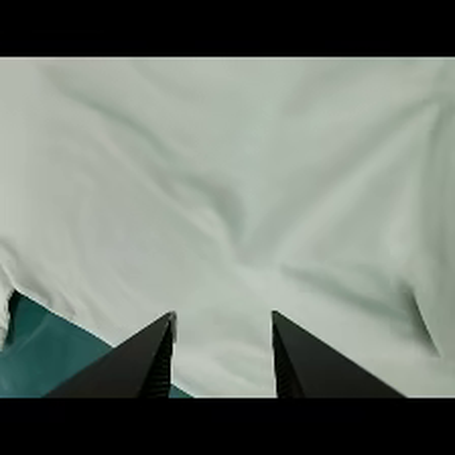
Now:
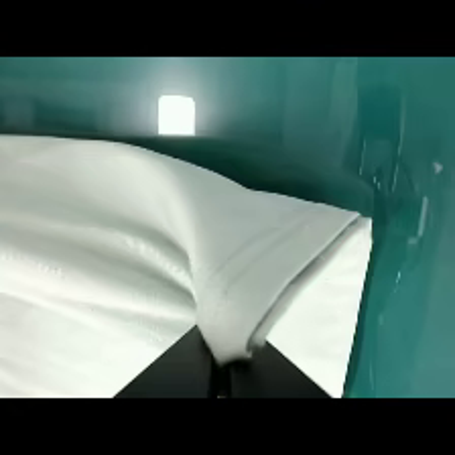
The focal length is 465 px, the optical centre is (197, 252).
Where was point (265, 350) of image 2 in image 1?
on the gripper
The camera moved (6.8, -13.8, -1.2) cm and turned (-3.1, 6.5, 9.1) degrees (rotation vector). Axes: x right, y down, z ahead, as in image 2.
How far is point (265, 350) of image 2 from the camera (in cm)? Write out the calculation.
In image 1: it moves with the camera, so can't triangulate
Depth ≈ 12.9 cm
